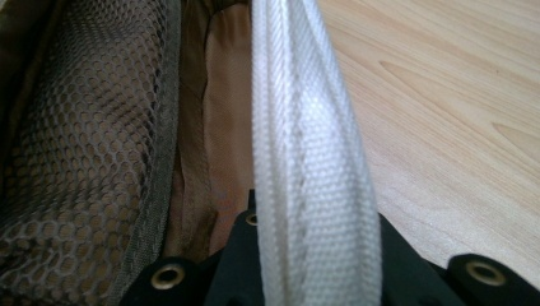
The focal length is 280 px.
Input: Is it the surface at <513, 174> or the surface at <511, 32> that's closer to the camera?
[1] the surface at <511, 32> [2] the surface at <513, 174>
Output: 2
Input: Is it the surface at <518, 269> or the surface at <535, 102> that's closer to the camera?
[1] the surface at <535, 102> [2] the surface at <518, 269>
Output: 2
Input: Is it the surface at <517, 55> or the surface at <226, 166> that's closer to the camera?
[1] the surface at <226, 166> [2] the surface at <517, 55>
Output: 1
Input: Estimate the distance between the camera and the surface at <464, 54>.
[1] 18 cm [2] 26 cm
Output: 1
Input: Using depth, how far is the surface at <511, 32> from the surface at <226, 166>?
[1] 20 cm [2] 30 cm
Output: 1
